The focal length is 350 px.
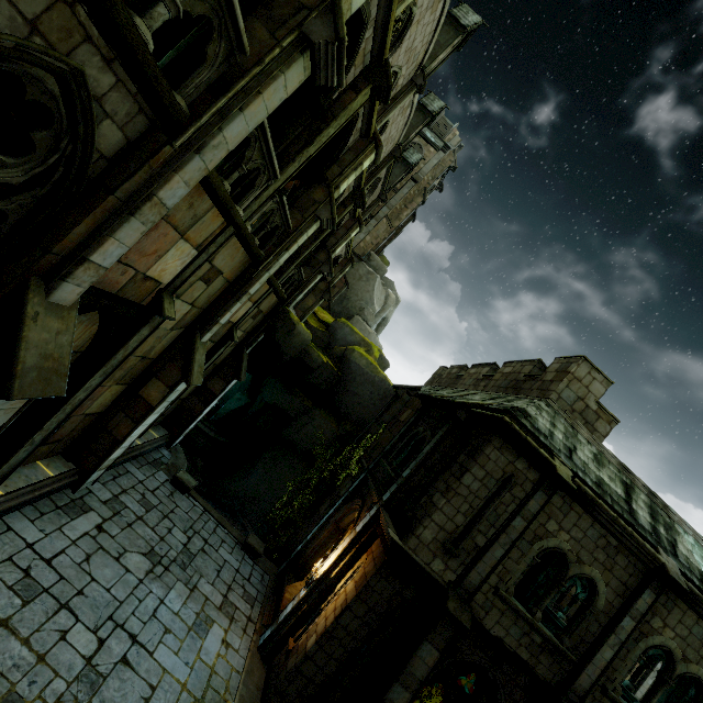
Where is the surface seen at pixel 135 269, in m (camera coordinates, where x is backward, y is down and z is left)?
(-6.83, -1.59, 4.20)

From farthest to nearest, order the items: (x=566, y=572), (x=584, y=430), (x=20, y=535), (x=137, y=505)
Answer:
(x=137, y=505)
(x=584, y=430)
(x=566, y=572)
(x=20, y=535)

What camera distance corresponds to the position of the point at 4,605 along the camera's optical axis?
6.81 m

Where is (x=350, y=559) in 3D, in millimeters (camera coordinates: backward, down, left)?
(-10672, 6320, 17)

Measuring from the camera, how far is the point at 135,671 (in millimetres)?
7602

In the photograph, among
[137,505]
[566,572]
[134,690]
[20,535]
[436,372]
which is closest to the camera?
[134,690]

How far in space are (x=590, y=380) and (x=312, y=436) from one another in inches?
568

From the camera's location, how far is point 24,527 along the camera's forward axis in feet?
27.3

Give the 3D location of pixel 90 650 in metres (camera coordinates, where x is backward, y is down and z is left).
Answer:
(-7.28, 6.20, 5.40)

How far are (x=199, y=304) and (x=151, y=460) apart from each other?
321 inches

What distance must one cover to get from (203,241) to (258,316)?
8.25 meters

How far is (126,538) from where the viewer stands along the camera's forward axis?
10305 mm

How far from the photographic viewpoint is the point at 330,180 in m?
11.3

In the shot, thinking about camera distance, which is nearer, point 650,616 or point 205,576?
point 650,616

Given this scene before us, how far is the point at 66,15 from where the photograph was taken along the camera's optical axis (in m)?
3.33

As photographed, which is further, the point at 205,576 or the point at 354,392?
the point at 354,392

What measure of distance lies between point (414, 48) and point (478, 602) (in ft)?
71.1

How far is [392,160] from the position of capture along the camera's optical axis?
24.5 metres

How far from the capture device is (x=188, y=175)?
5.35 meters

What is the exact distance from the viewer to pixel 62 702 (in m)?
6.29

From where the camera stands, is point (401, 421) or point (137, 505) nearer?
point (137, 505)

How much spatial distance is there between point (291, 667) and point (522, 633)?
602 centimetres

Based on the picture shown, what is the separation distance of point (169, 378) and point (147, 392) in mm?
759
